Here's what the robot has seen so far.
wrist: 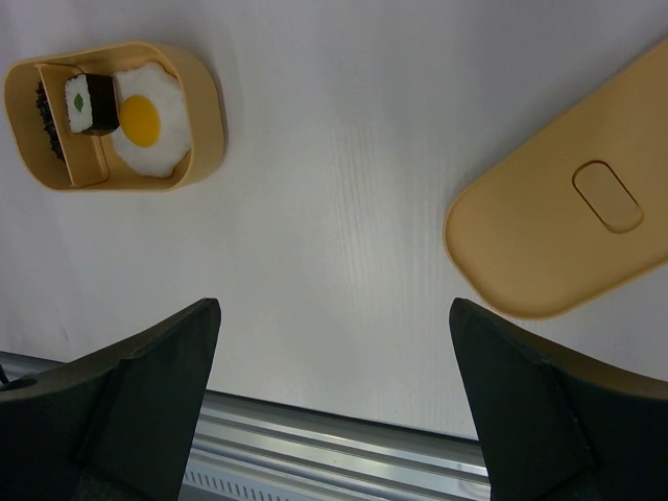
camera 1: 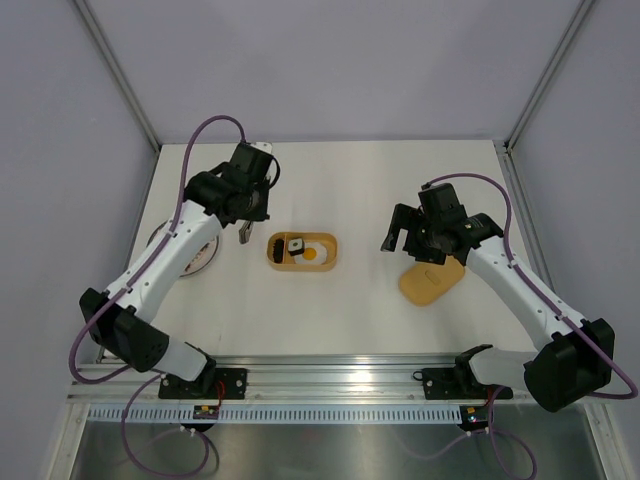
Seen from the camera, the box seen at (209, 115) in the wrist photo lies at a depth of twenty-nine centimetres.
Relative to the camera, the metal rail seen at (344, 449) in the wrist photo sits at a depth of thirty-eight centimetres.
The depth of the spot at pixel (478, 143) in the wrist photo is twenty-five centimetres.
